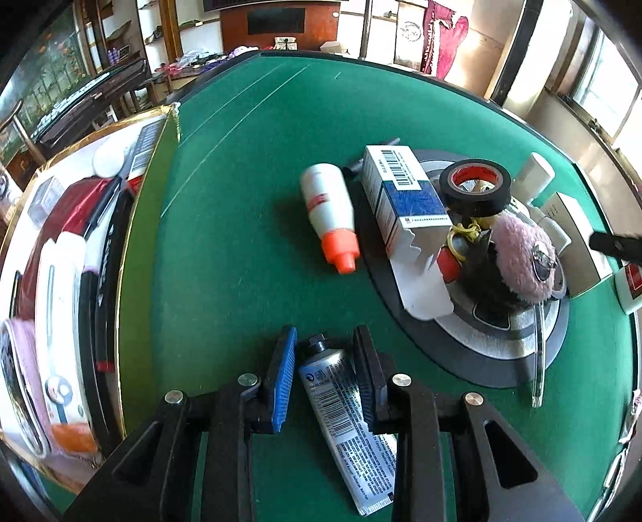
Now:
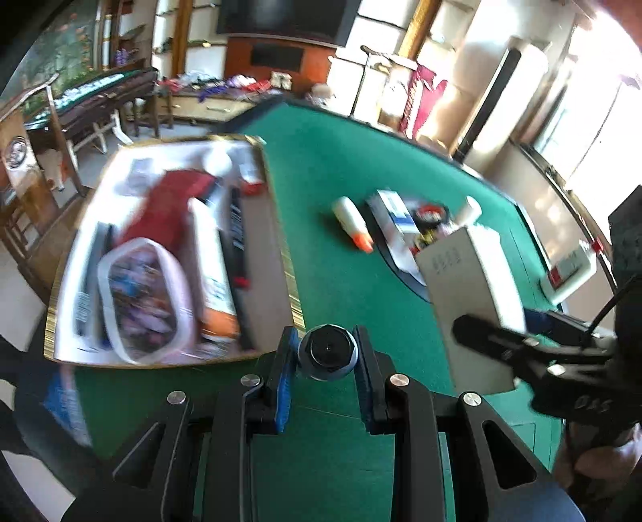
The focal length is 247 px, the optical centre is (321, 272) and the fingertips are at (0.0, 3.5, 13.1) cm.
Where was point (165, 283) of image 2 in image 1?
[18, 379]
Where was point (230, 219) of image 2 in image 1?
[104, 249]
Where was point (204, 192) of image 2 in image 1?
[89, 212]
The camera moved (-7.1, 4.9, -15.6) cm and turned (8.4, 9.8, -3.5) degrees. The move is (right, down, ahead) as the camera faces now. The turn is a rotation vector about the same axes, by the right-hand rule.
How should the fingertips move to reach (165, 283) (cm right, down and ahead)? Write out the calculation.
Match in image 1: (18, 379)
Lens distortion: too large to triangulate
Estimated depth: about 15.9 cm
Right of the camera: about -11.7 cm
Down from the camera: about 0.9 cm
From the fingertips = (right, down, depth) - fingertips = (-11.7, 0.9, 15.9) - (0.0, 3.5, 13.1) = (-11.7, -2.6, 2.8) cm
Between the fingers? no
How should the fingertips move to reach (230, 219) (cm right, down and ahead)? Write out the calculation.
Match in image 1: (104, 249)
Lens distortion: too large to triangulate
Estimated depth: about 25.4 cm
Right of the camera: about -10.0 cm
Down from the camera: about -5.8 cm
From the fingertips = (right, down, depth) - fingertips = (-10.0, -5.8, 25.4) - (0.0, 3.5, 13.1) = (-10.0, -9.3, 12.3) cm
Between the fingers? no
